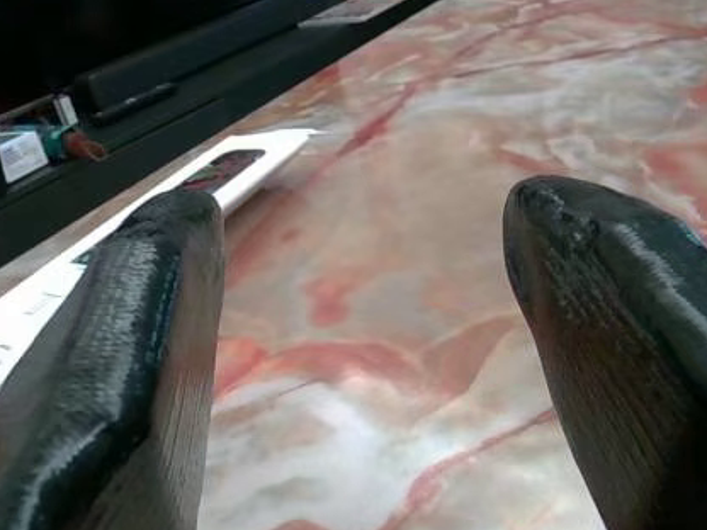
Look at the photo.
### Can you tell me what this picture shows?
Two dark gripper fingers reach over a glossy red, white and beige marbled surface, with a flat white item on the left and a black ledge holding a few small things behind it.

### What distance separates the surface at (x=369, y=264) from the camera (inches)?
13.2

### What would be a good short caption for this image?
Gripper fingers over a marbled surface

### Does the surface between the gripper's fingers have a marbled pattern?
Yes, it does.

